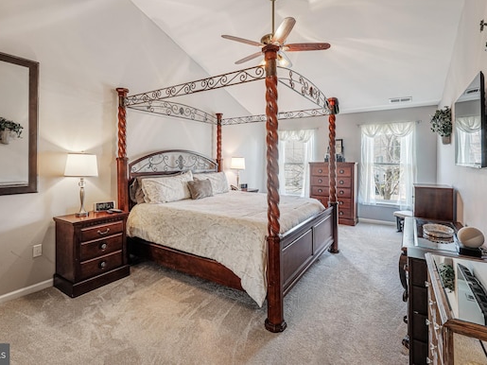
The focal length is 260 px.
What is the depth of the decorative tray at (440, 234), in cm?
217.8
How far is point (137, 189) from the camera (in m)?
3.742
